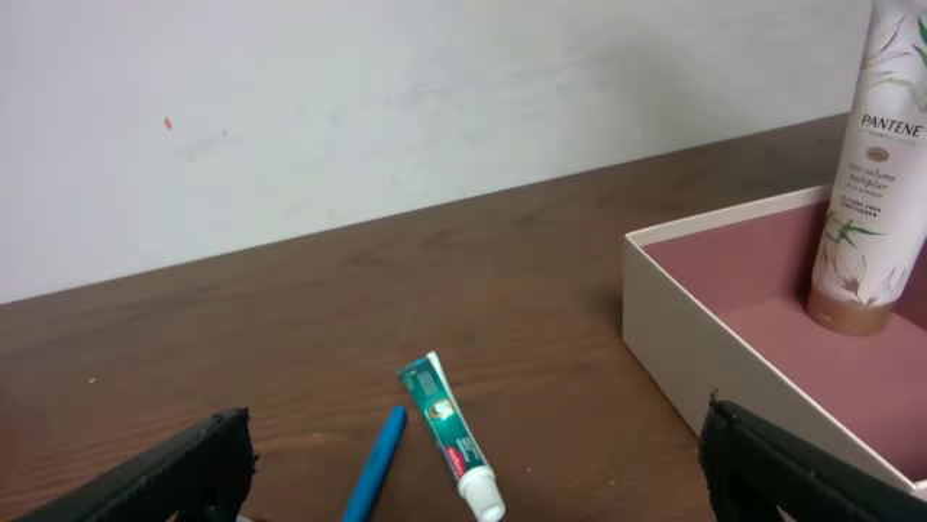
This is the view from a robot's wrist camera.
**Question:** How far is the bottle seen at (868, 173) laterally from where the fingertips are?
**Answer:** 23.6cm right

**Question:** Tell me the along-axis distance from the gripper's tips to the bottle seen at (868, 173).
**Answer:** roughly 19.9cm

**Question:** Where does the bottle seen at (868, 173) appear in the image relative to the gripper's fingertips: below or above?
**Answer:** above

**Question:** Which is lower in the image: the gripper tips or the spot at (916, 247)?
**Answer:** the gripper tips

